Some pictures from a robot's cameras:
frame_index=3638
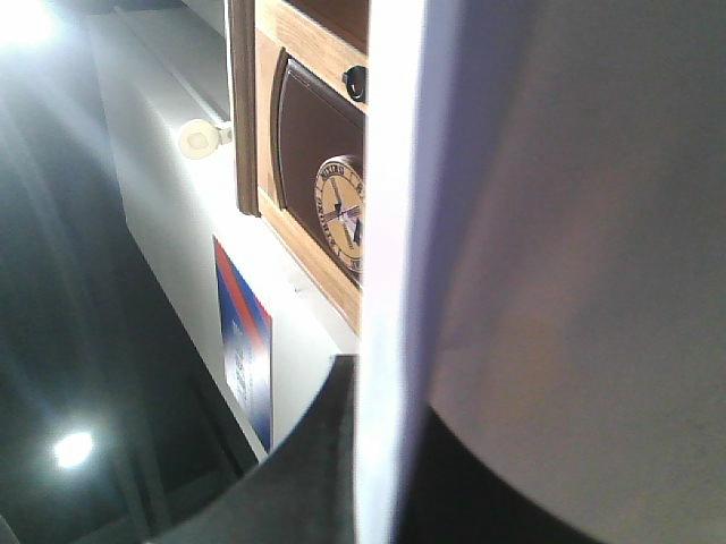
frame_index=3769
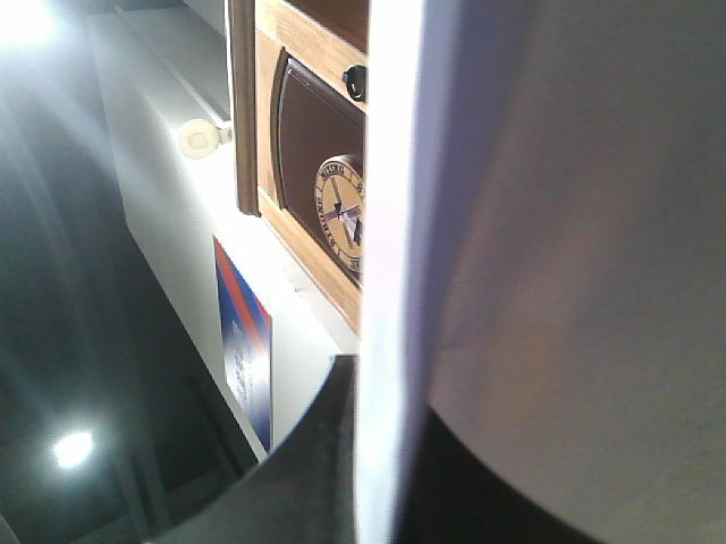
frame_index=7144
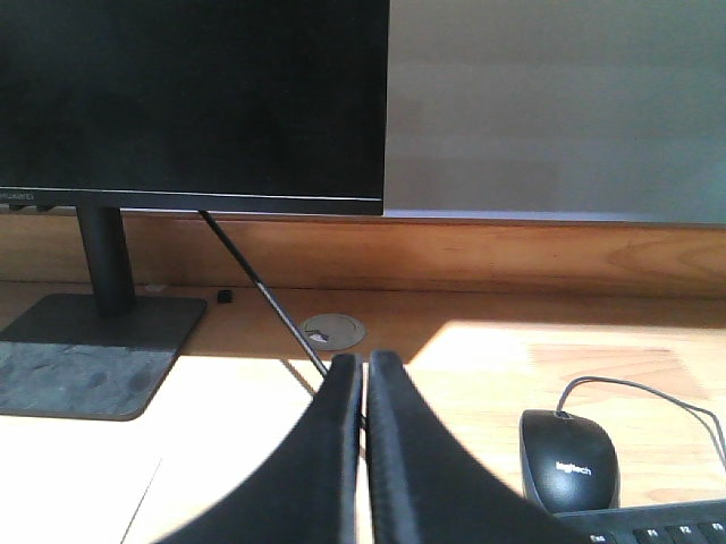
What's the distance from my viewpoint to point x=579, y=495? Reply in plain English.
Close to 13.7 inches.
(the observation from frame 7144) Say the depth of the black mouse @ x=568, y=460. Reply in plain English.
14.4 inches, roughly.
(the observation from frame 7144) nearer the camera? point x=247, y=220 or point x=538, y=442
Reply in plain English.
Point x=538, y=442, I think.
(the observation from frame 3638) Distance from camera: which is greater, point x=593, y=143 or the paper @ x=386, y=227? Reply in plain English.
The more distant is point x=593, y=143.
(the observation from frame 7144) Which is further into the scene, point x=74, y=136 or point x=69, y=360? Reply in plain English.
Point x=69, y=360 is the farther one.
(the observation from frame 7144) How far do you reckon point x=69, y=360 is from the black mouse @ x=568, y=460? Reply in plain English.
approx 16.2 inches
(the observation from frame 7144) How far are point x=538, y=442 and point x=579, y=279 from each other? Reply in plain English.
Close to 11.4 inches.
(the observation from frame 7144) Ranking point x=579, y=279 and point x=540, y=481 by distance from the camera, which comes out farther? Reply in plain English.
Point x=579, y=279 is more distant.
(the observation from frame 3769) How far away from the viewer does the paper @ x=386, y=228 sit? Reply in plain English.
Approximately 3.6 inches.
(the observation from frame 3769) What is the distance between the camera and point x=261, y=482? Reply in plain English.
2.8 inches from the camera.
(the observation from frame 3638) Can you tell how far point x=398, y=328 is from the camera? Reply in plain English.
Maybe 3.4 inches.
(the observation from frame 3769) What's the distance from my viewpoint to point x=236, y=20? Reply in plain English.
I'd say 35.8 inches.
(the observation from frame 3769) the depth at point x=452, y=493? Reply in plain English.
Roughly 2.7 inches from the viewpoint.
